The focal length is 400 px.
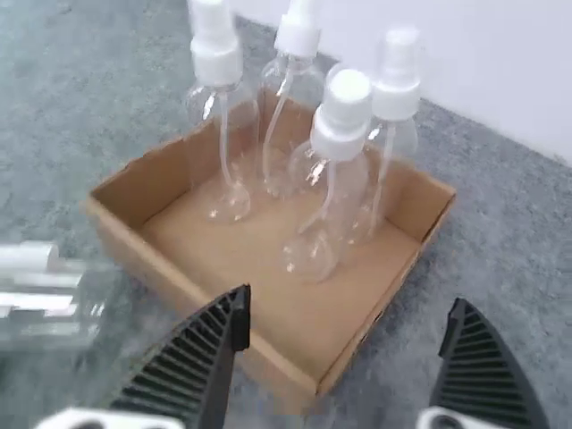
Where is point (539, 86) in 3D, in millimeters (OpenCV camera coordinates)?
(203, -107, 335)

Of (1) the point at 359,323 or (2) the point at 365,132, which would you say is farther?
(1) the point at 359,323

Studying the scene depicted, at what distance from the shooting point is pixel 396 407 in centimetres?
21.9

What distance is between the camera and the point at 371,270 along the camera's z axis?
0.873 feet

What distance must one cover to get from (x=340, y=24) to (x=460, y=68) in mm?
121

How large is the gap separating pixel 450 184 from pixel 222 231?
0.617 feet

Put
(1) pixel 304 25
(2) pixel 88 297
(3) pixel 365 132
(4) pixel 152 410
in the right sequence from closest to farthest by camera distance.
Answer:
(4) pixel 152 410, (3) pixel 365 132, (1) pixel 304 25, (2) pixel 88 297

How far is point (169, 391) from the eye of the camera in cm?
8.3

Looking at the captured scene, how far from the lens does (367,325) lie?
0.195 meters

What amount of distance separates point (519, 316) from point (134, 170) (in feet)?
0.841

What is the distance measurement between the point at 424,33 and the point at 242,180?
0.707 ft

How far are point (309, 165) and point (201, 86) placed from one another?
7.0 cm

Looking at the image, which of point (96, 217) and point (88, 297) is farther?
point (88, 297)

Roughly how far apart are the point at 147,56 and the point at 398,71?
0.945 feet

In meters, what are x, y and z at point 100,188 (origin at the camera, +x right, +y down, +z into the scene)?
(-0.104, -0.014, 0.217)

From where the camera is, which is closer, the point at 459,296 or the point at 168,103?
the point at 459,296

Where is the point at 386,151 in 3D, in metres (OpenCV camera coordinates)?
(0.050, -0.035, 0.220)

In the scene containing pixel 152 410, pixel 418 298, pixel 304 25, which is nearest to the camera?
pixel 152 410

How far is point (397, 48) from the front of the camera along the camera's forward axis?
17.5cm

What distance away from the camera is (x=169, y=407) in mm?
79

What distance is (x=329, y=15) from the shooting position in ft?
1.295

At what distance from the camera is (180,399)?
8.1 cm

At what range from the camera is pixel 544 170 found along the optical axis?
353 mm
